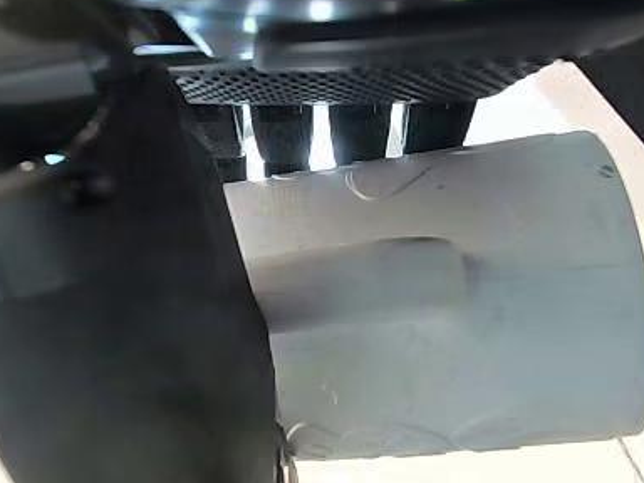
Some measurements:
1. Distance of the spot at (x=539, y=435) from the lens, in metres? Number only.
0.095
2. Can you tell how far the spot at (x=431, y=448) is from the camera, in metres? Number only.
0.095
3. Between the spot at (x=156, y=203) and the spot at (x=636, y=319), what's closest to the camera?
spot at (x=156, y=203)
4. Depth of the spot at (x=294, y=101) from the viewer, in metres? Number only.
0.088
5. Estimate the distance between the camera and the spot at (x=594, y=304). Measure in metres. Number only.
0.083
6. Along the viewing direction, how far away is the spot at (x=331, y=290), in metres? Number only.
0.088
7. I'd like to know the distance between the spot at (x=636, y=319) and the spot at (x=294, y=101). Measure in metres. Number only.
0.068
